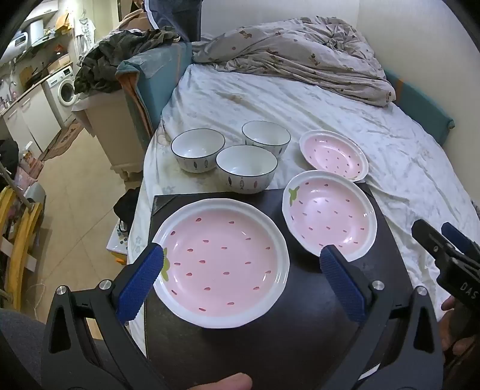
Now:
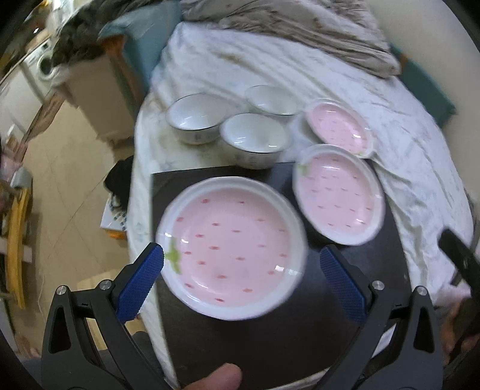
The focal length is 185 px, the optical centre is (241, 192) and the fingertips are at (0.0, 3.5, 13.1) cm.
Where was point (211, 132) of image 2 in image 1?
[208, 161]
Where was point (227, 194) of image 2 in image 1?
[218, 214]
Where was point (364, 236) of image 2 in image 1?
[357, 254]
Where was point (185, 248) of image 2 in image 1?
[175, 259]
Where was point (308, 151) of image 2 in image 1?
[299, 178]
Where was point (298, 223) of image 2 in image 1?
[285, 242]
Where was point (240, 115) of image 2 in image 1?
[235, 147]
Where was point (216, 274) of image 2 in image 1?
[202, 285]
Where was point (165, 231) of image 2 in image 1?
[158, 241]
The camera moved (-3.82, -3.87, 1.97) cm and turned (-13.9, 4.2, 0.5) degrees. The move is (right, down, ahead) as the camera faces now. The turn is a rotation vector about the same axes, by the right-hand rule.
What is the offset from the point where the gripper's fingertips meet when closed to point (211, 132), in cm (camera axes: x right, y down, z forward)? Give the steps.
In image 1: (208, 161)
Lens distortion: small
Corrected for the turn = (208, 161) rotated by (13.9, -4.2, -0.5) degrees = (190, 111)
Disparity in x = 190 − 211 = -21 px
Pixels from centre = 190 − 241 = -51 px
Depth = (focal length × move right − pixels from centre × move ahead) / disparity = (185 × (-3.82) − (-51) × 1.97) / (-21) = (-706.7 − (-100.47)) / (-21) = -606.23 / (-21) = 28.9 cm
Right of the camera ≈ -4.9 cm
Down from the camera ≈ -9.8 cm
From the fingertips = (right, down, depth) − fingertips = (-4.9, -9.8, 28.9) − (0.0, 3.5, 13.1) = (-4.9, -13.3, 15.8) cm
If I closed now, would that point be between the fingertips? no
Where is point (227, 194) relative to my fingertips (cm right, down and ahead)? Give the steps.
In image 1: (218, 214)
Lens distortion: small
Corrected for the turn = (218, 214) rotated by (13.9, -4.2, -0.5) degrees = (204, 169)
Disparity in y = 169 − 194 = -25 px
Pixels from centre = 169 − 192 = -23 px
Depth = (focal length × move down − pixels from centre × move ahead) / disparity = (185 × (-3.87) − (-23) × 1.97) / (-25) = (-715.95 − (-45.31)) / (-25) = -670.64 / (-25) = 26.8 cm
Right of the camera = (x − centre x) × depth / focal length = (227 − 241) × 26.8 / 185 = -2.0 cm
Down from the camera = (y − centre y) × depth / focal length = (194 − 192) × 26.8 / 185 = 0.3 cm
From the fingertips = (right, down, depth) − fingertips = (-2.0, 0.3, 26.8) − (0.0, 3.5, 13.1) = (-2.0, -3.2, 13.7) cm
If I closed now, would that point be between the fingertips? no
